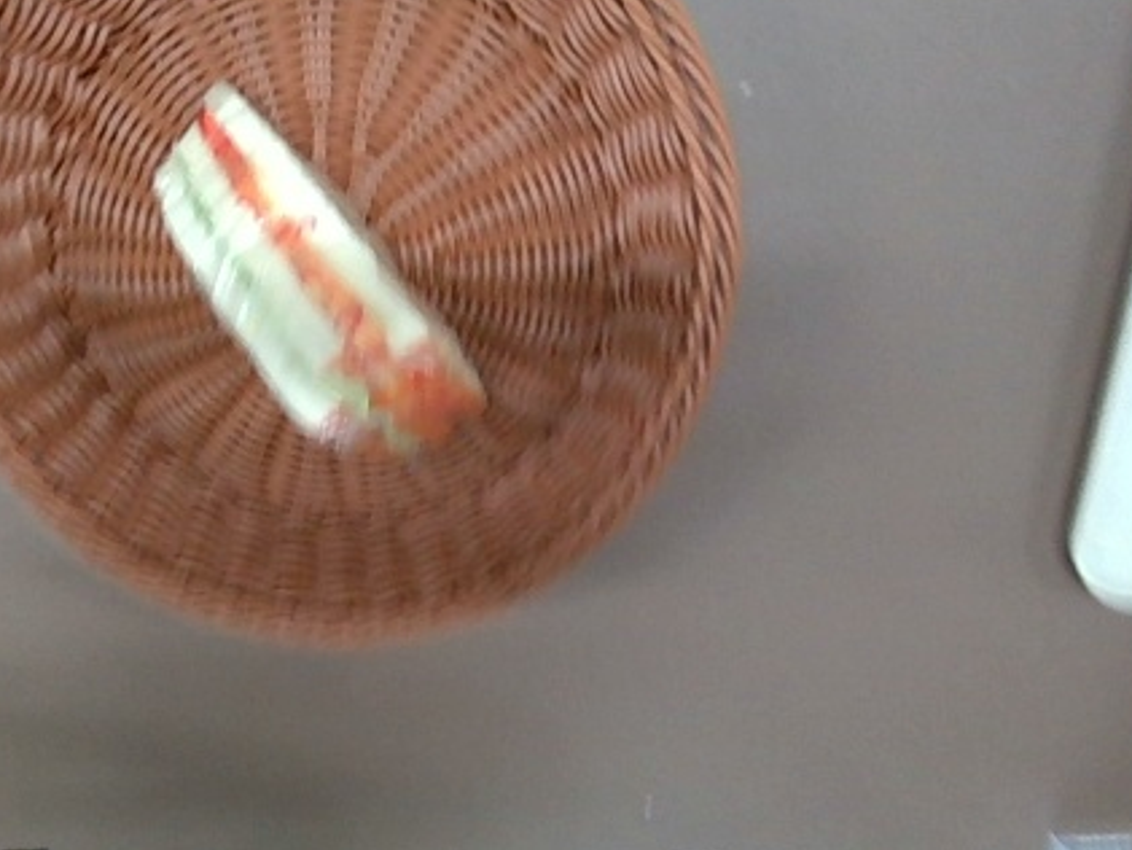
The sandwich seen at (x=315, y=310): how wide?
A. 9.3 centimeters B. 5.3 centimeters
B. 5.3 centimeters
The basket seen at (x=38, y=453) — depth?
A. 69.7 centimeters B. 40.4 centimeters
B. 40.4 centimeters
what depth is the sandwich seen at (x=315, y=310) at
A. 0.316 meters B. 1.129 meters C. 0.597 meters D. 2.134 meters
A. 0.316 meters
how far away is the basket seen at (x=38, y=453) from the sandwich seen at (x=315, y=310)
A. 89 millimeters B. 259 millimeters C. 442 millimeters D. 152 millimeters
D. 152 millimeters
